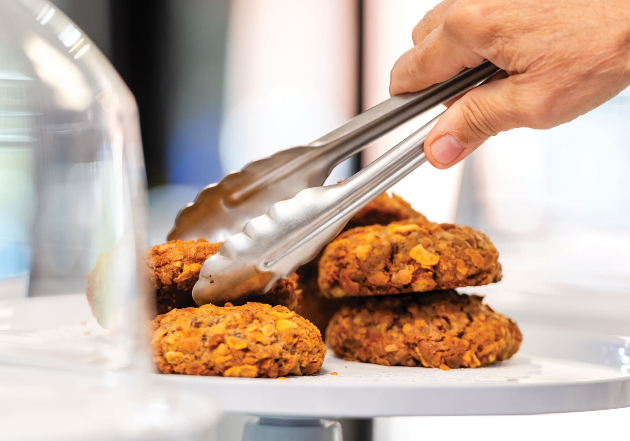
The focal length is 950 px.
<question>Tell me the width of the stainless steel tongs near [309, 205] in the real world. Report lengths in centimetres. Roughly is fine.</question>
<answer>5 centimeters</answer>
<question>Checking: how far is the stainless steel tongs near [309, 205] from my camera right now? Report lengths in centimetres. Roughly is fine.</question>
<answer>42 centimeters</answer>
